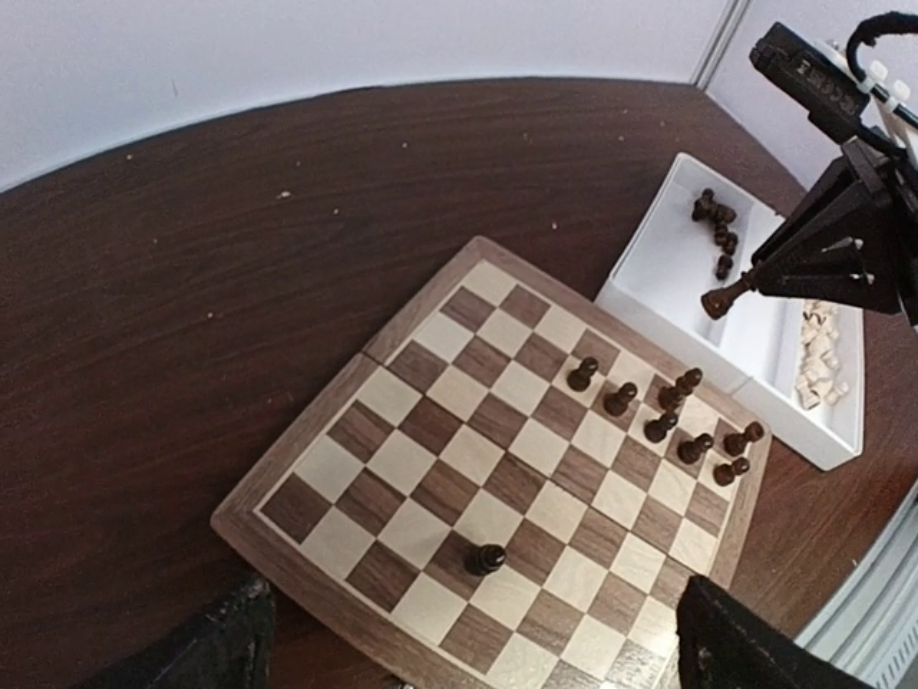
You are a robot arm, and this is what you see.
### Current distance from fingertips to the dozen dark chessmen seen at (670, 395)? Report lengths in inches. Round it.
10 in

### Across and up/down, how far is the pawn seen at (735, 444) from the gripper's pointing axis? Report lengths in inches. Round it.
7 in to the right, 4 in down

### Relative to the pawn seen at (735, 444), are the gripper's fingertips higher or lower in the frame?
lower

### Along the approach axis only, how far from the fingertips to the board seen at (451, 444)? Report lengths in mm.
175 mm

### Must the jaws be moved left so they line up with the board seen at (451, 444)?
yes

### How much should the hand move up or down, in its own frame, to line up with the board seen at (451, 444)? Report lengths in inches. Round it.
3 in down

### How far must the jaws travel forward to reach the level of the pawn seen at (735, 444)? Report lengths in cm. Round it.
19 cm

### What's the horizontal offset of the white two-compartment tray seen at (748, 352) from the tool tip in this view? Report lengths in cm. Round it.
25 cm to the right

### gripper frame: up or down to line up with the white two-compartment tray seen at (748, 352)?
down

